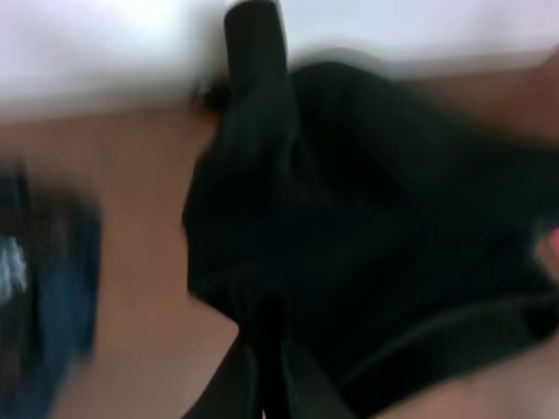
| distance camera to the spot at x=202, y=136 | 58.5 centimetres |
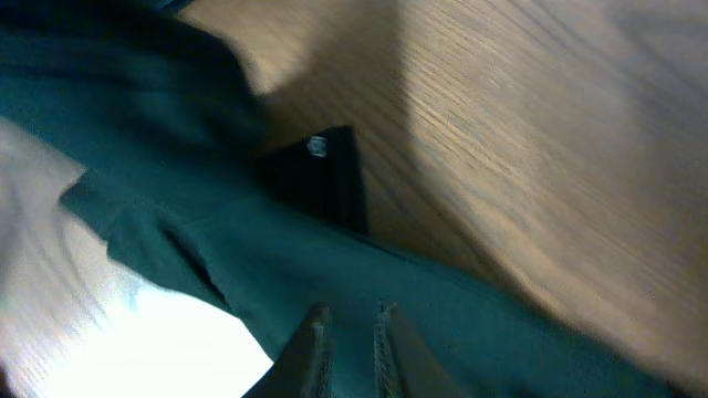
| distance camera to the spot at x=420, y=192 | 31.5 centimetres |
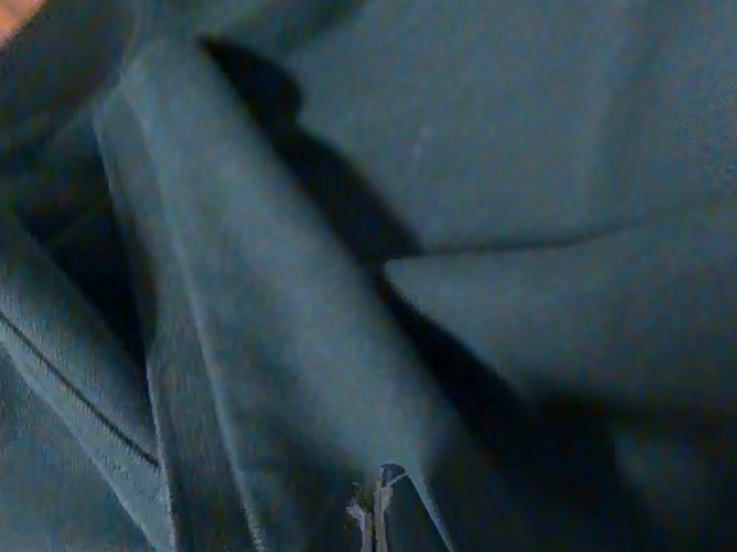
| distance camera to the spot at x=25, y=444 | 14.9 centimetres |
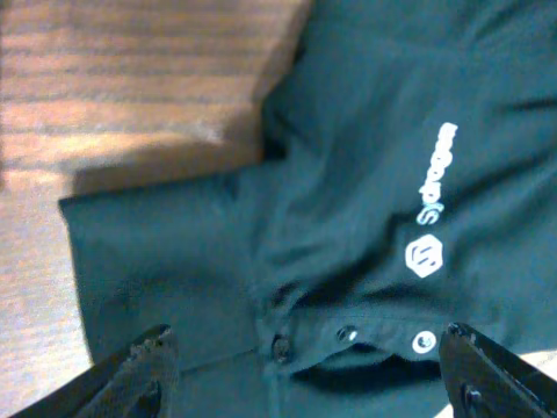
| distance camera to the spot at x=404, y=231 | 21.1 centimetres |
